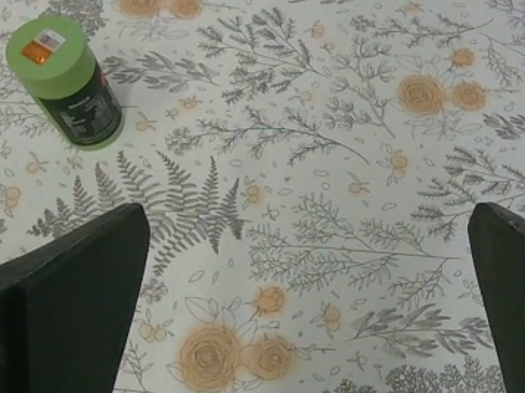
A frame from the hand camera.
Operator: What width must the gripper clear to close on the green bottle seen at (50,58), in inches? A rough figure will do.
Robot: 2
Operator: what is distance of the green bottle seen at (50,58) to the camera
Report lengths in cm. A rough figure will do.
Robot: 36
